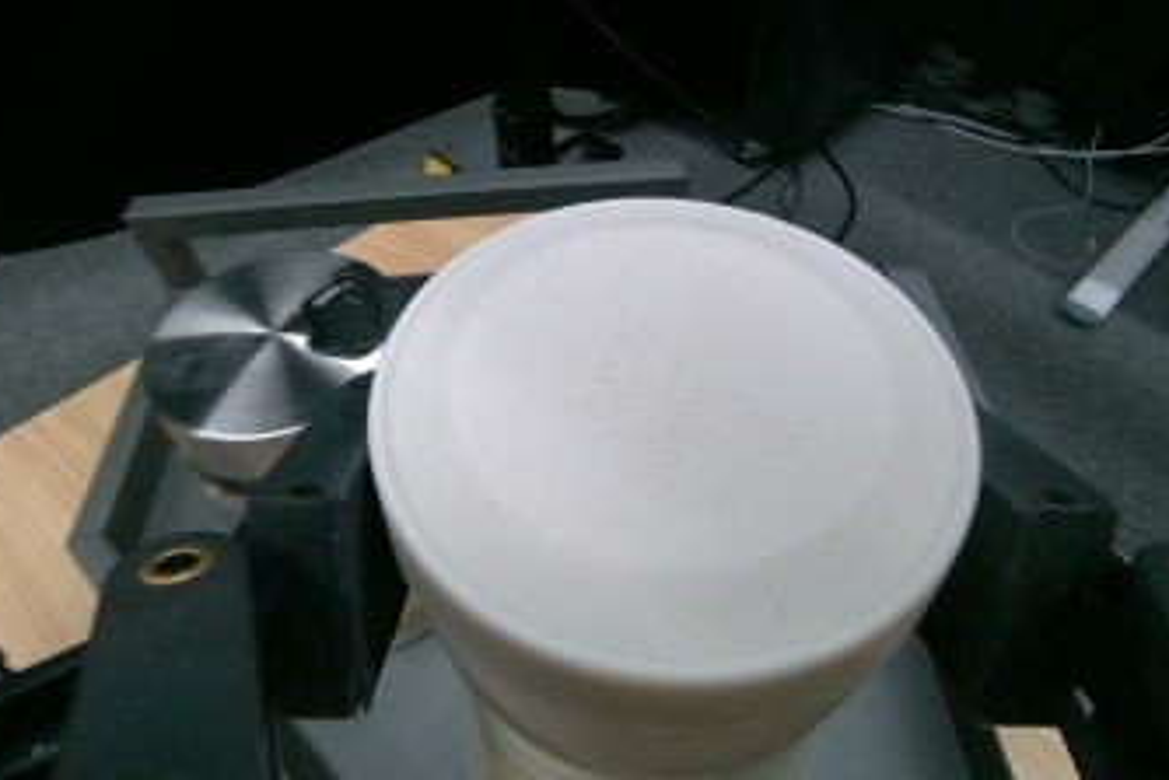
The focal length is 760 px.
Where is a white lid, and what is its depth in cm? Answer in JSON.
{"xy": [670, 449], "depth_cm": 6.7}
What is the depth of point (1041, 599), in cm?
7.0
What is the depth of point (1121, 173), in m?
1.56
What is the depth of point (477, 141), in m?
1.67
